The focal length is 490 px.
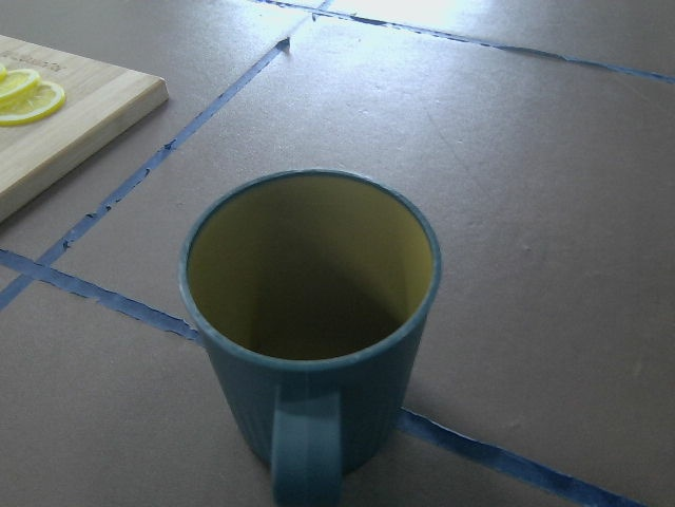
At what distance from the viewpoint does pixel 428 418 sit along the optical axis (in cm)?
21.6

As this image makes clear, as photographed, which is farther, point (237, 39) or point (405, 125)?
point (237, 39)

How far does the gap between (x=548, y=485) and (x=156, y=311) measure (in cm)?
19.9

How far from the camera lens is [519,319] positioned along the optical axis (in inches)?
9.99

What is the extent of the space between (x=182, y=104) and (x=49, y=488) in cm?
29.0

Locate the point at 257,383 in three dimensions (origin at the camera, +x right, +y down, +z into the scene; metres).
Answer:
(-0.023, 0.036, 0.140)

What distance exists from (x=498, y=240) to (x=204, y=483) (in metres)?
0.204

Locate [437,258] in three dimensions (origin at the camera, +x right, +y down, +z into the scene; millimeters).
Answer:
(31, 1, 155)

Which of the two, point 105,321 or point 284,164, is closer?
point 105,321

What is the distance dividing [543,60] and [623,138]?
0.126 m

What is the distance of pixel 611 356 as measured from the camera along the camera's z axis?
24.0 cm

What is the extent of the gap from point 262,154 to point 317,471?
0.857 feet

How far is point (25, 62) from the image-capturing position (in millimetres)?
402

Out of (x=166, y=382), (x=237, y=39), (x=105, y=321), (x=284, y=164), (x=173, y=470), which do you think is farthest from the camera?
(x=237, y=39)

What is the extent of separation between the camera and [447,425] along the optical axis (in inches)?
8.46

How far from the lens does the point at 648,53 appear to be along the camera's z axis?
464 millimetres

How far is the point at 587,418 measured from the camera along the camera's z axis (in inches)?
8.57

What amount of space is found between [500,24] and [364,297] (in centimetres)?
41.5

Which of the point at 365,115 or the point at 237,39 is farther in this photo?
the point at 237,39

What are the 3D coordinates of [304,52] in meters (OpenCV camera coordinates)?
(-0.031, -0.189, 0.455)

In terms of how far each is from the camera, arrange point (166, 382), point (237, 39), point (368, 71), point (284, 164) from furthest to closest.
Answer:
1. point (237, 39)
2. point (368, 71)
3. point (284, 164)
4. point (166, 382)

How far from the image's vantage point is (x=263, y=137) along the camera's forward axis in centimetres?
36.1

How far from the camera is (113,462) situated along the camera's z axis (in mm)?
203
